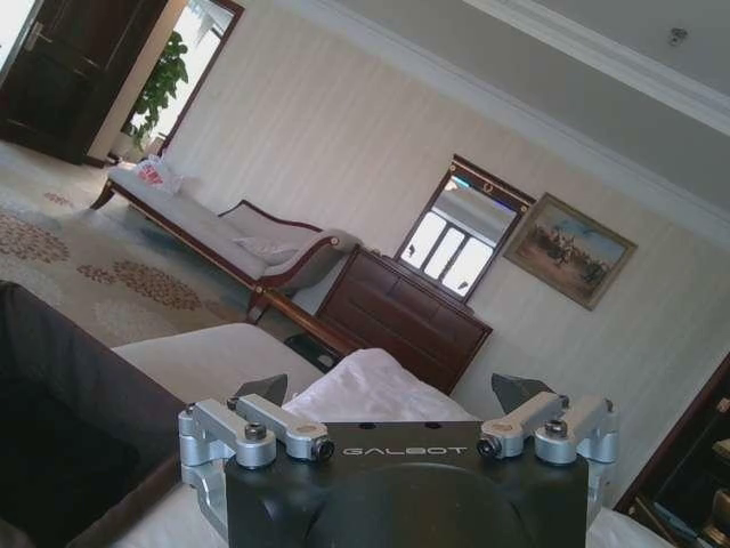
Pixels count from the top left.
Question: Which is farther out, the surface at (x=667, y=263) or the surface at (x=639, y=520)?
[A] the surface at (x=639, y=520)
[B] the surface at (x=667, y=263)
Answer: B

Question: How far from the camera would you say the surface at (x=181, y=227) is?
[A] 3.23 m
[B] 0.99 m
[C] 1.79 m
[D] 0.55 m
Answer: A

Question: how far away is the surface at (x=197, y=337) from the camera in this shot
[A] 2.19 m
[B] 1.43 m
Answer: B

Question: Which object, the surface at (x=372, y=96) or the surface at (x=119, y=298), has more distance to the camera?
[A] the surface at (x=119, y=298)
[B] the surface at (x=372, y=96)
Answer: B

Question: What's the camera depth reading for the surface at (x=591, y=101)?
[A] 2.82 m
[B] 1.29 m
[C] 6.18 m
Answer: A

